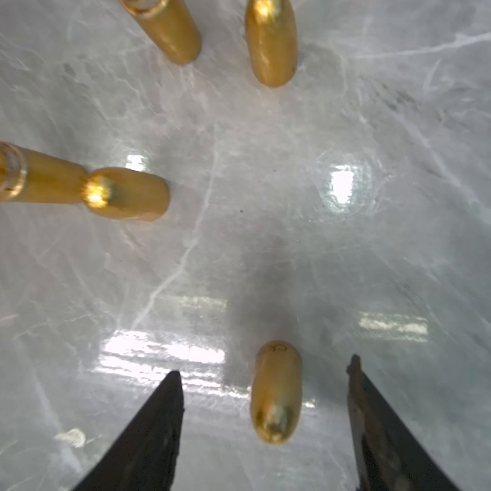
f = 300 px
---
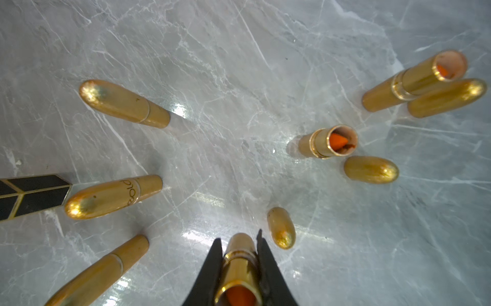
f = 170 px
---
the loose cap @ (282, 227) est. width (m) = 0.017
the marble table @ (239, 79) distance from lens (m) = 0.158
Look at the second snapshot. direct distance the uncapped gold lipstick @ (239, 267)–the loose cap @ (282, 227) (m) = 0.057
